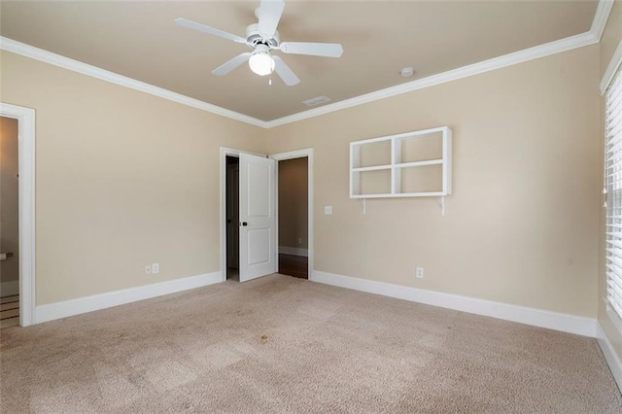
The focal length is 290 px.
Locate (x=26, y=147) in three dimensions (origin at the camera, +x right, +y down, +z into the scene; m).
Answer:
(-2.72, -0.57, 2.78)

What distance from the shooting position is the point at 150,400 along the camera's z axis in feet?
5.67

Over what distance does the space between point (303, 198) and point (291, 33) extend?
4716mm

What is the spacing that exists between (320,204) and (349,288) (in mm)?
1295

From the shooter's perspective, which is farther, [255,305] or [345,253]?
[345,253]

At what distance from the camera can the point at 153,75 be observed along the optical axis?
3305mm

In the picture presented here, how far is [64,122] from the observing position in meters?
3.00

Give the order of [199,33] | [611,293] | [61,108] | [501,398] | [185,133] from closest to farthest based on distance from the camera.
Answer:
[501,398], [611,293], [199,33], [61,108], [185,133]

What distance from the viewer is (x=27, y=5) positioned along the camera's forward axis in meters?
2.18

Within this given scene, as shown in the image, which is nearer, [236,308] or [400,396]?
[400,396]

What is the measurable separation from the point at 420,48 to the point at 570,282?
255cm

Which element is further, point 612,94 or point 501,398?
point 612,94

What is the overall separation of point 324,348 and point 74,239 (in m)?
2.81

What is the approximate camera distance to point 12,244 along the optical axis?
12.8ft

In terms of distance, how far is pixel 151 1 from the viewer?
6.97ft

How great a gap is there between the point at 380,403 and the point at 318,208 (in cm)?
301

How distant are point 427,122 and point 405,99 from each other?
1.41 feet

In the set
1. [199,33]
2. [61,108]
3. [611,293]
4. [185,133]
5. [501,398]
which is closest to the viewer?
[501,398]

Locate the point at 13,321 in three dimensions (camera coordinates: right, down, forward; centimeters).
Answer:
(-299, 115, 292)

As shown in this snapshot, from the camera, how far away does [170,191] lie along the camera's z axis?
3854 mm

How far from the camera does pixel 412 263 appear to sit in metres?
3.55

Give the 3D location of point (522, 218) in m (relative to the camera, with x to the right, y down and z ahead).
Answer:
(2.06, 0.11, 2.84)

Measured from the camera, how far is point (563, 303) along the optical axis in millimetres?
2674
